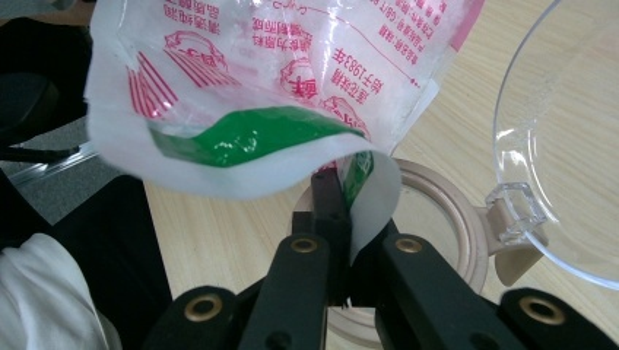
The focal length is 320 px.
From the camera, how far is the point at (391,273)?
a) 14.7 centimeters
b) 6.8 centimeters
b)
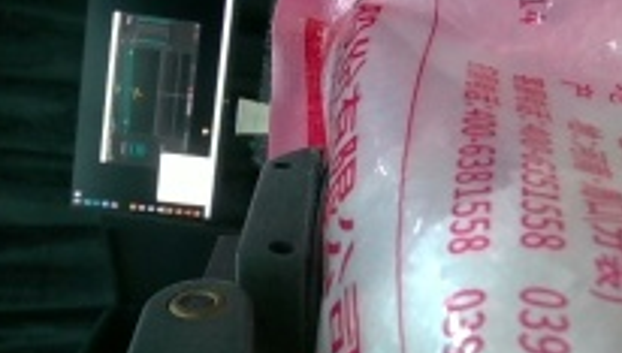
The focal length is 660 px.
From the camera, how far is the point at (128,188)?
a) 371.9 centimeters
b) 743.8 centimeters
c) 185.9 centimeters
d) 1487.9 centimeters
c)
